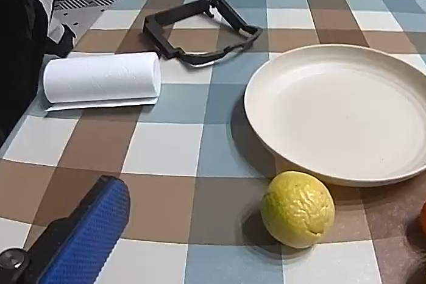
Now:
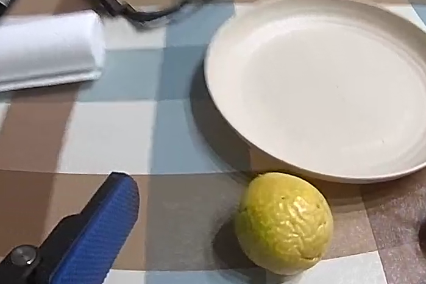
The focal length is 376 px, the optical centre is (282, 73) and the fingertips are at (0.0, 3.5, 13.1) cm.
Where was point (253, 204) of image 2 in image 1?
[274, 190]
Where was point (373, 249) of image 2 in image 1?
[367, 238]
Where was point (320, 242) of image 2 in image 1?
[322, 220]
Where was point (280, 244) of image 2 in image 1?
[291, 217]
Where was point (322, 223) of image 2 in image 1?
[325, 206]
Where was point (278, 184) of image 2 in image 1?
[293, 177]
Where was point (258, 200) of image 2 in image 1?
[278, 187]
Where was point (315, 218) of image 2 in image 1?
[320, 201]
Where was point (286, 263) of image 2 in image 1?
[295, 234]
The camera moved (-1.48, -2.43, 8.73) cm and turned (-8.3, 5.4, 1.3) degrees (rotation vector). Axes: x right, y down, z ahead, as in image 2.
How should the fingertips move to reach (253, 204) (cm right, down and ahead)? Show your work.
Same point in image 1: (274, 190)
Lens distortion: small
With the camera's turn undone = (274, 190) rotated by (8.3, -5.4, -1.3) degrees = (241, 133)
Shift in y = 133 - 204 = -71 px
Pixels from centre = 133 - 73 = 60 px
Depth = (focal length * move down - pixels from centre * move ahead) / shift = (376 * (-2.43) - 60 * 8.73) / (-71) = (-913.68 - 523.8) / (-71) = -1437.48 / (-71) = 20.2 cm
Right of the camera: about -1.6 cm
Down from the camera: about 7.4 cm
From the fingertips = (right, down, depth) - fingertips = (-1.6, 7.4, 20.2) - (0.0, 3.5, 13.1) = (-1.6, 3.9, 7.1) cm
Between the fingers? no
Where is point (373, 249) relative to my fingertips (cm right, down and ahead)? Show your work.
Same point in image 1: (367, 238)
Lens distortion: noticeable, but triangulation still works here
With the camera's turn undone = (367, 238) rotated by (8.3, -5.4, -1.3) degrees = (330, 173)
Shift in y = 173 - 249 = -76 px
Pixels from centre = 173 - 73 = 100 px
Depth = (focal length * move down - pixels from centre * move ahead) / shift = (376 * (-2.43) - 100 * 8.73) / (-76) = (-913.68 - 873) / (-76) = -1786.68 / (-76) = 23.5 cm
Right of the camera: about 6.4 cm
Down from the camera: about 12.2 cm
From the fingertips = (right, down, depth) - fingertips = (6.4, 12.2, 23.5) - (0.0, 3.5, 13.1) = (6.4, 8.7, 10.4) cm
Between the fingers? no
